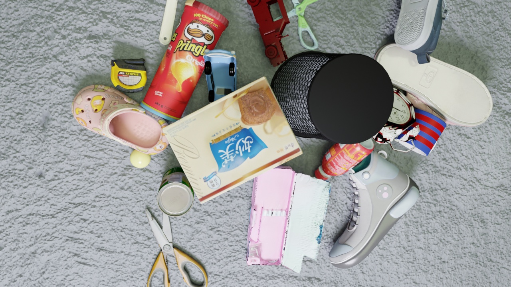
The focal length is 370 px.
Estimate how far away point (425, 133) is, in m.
0.77
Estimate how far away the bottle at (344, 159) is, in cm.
76.2
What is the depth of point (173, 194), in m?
0.68
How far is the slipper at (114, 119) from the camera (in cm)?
68.3
